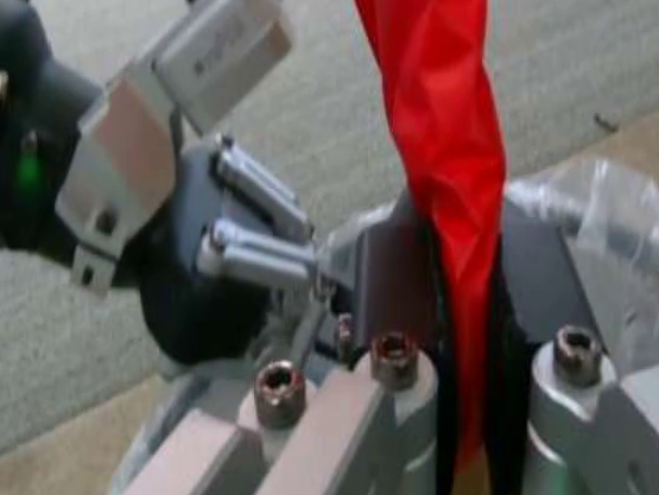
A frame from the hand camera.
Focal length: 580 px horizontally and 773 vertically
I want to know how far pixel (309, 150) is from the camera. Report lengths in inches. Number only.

41.4

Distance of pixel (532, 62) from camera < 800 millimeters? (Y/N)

N

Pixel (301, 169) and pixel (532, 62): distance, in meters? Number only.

0.487

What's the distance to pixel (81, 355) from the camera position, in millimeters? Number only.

794

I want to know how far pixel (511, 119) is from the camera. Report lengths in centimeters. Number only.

97.1

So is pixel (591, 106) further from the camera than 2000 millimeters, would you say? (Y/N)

N

